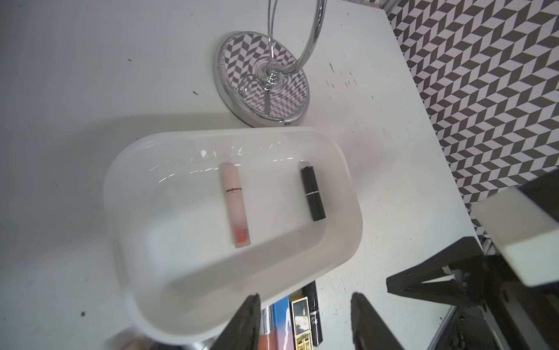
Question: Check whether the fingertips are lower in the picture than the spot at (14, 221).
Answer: Yes.

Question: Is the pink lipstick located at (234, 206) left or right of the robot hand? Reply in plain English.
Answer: Aligning the TCP with the pink lipstick located at (234, 206) requires a shift to the left.

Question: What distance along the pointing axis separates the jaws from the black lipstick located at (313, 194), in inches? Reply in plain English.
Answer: Moving straight along its axis, the tool tip reaches the level of the black lipstick located at (313, 194) after 8 inches.

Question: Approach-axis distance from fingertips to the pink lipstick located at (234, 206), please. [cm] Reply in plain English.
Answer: The approach-axis offset between the TCP and the pink lipstick located at (234, 206) is 14 centimetres.

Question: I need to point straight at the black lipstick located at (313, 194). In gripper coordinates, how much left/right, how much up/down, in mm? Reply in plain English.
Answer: The in-plane displacement from the gripper axis to the black lipstick located at (313, 194) amounts to 26 millimetres right and 55 millimetres down.

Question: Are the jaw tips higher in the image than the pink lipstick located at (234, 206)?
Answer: No.

